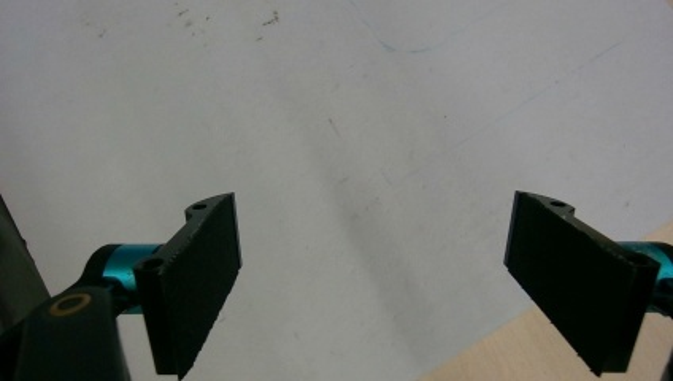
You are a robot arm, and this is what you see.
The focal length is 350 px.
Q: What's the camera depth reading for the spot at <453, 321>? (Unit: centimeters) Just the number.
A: 23.8
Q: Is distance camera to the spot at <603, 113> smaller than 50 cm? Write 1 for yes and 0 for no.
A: 1
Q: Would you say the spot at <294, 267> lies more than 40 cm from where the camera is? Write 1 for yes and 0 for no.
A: 0
